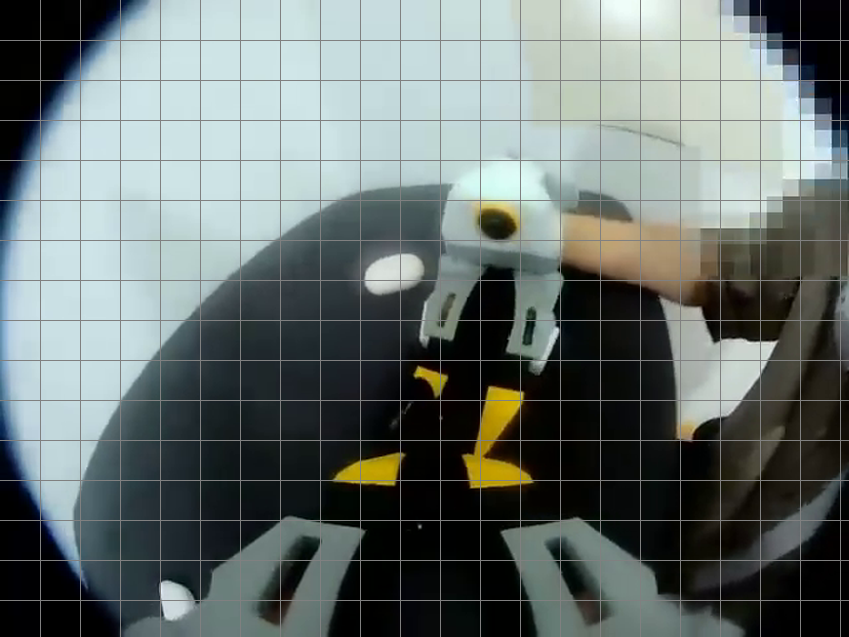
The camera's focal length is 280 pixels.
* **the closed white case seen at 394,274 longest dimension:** 6.4 centimeters
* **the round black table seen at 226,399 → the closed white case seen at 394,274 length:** 22.1 centimeters
